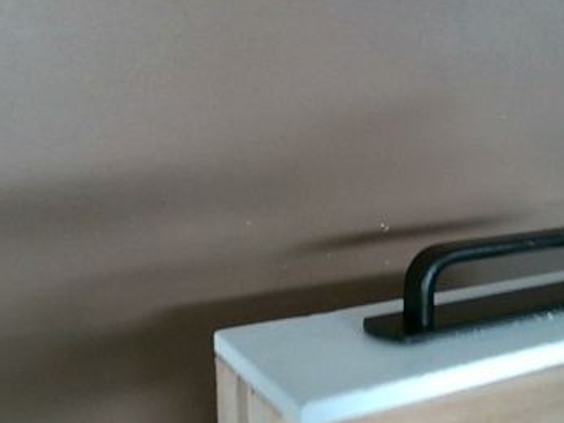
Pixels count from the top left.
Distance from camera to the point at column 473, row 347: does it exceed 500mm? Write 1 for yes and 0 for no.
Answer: 0
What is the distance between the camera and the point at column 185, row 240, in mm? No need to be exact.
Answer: 374
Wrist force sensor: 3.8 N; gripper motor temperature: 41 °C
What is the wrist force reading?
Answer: 3.8 N
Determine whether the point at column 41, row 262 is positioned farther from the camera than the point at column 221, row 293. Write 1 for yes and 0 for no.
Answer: 0
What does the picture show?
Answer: A black handle is mounted on the pale top of a wooden box-like object, which sits on or against a plain brownish surface with soft shadows.
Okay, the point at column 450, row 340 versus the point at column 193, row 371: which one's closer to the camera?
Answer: point at column 450, row 340
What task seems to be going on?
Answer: It's not clear, but the robot may be approaching the black handle to grasp it.
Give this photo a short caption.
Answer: Black handle on a pale-topped wooden object
